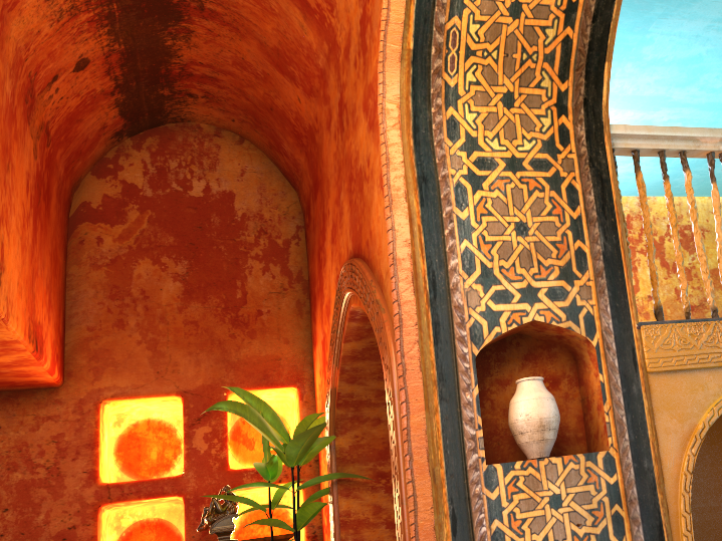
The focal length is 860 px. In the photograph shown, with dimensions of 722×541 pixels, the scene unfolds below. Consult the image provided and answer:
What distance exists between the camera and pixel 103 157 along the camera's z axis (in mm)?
8678

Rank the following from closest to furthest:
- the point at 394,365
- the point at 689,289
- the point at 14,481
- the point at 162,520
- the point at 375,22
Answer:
the point at 394,365, the point at 375,22, the point at 14,481, the point at 162,520, the point at 689,289

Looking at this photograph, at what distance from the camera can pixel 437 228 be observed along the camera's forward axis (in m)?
4.15

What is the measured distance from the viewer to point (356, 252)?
563cm

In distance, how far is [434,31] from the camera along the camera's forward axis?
4251 mm

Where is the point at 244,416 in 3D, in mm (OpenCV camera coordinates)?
(-812, 1089, 6708)

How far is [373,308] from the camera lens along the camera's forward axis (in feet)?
16.0

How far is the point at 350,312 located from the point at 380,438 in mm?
1396

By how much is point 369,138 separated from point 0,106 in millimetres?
2348

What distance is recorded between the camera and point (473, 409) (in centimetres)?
390

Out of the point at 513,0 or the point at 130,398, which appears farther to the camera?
the point at 130,398

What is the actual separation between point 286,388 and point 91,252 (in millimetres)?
2105

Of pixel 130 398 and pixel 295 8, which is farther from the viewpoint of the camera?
pixel 130 398

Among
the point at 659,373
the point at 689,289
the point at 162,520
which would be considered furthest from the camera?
the point at 689,289

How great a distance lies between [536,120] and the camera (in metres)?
4.40

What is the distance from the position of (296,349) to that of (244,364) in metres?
0.48

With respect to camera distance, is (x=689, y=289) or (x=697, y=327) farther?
(x=689, y=289)

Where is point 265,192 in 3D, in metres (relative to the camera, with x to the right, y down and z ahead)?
(-0.89, -0.76, 8.80)

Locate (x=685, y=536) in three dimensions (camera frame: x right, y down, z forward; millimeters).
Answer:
(1549, 1275, 3830)

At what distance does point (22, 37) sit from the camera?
6.24 metres

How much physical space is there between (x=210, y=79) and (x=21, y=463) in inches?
140

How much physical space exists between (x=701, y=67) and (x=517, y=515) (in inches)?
174

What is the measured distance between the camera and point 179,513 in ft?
28.0
